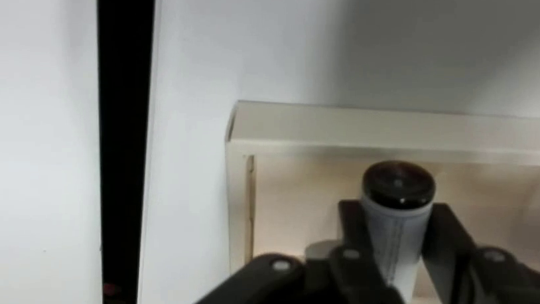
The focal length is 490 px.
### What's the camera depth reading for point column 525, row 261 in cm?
~23.2 cm

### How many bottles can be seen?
There is one bottle in view.

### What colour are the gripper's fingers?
The gripper's fingers are black.

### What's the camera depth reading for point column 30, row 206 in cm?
~22.7 cm

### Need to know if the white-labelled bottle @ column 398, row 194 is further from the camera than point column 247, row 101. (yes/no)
no

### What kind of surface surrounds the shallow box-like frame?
It is surrounded by a plain, smooth, whitish surface.

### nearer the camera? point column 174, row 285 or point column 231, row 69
point column 231, row 69

